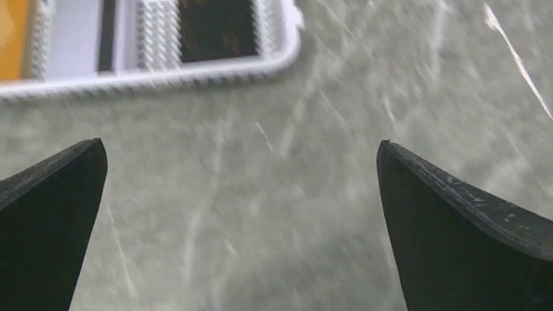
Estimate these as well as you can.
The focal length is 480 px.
is the black card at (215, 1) left of your jaws?
Yep.

Quick check: if the gripper pushes 100 mm straight ahead, do the fingertips go beyond the black card?
Nope.

